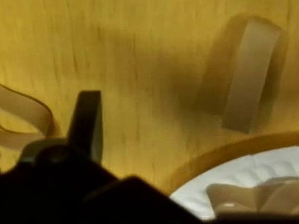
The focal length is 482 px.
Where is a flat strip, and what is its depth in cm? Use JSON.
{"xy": [252, 77], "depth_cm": 20.2}
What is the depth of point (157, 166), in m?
0.263
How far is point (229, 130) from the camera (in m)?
0.235
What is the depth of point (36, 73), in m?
0.245
